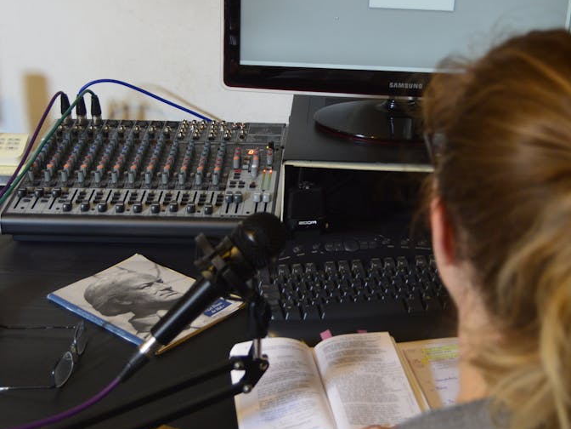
The physical length of the magazine with portrait comes to roughly 24 cm.
The distance of the computer keyboard at column 358, row 288 from the magazine with portrait at column 136, row 300 is about 28 cm.
The maximum extent of the microphone is roughly 24 cm.
